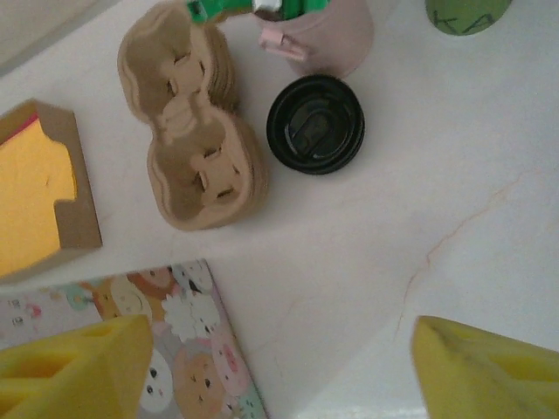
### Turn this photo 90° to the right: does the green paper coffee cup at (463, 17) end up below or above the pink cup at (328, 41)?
below

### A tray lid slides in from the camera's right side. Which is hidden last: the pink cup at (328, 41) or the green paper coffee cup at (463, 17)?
the pink cup

